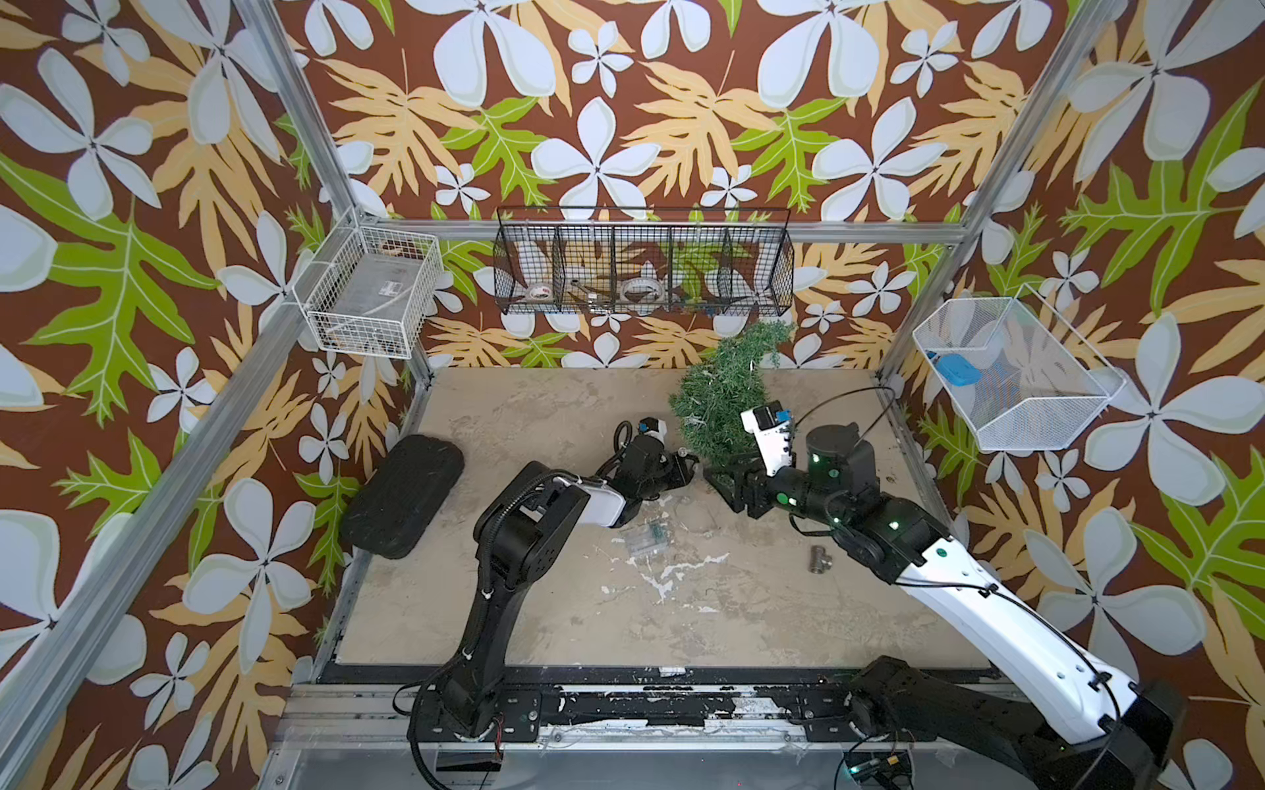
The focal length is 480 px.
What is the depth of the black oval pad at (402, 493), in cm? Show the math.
Actual span ≈ 24.9 cm
Edges: (367, 550), (437, 436)
Span in pixels = √((437 − 367)² + (550 − 436)²) = 134 px
Depth = focal length × actual span ÷ span in pixels = 480 × 24.9 ÷ 134 = 89.2 cm
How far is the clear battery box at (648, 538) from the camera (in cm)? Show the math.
Actual span ≈ 9.4 cm
Edges: (624, 545), (671, 532)
Span in pixels = √((671 − 624)² + (545 − 532)²) = 49 px
Depth = focal length × actual span ÷ span in pixels = 480 × 9.4 ÷ 49 = 92.1 cm
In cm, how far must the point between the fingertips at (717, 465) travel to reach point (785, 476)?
12.2
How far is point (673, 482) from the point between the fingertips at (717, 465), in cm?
21.3
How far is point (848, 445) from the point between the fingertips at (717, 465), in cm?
22.3
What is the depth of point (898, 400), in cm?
123.7
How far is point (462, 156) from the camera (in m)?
0.86
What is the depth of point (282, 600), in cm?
75.3
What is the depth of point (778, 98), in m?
0.79
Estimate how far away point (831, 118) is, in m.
0.81
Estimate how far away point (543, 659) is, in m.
0.81
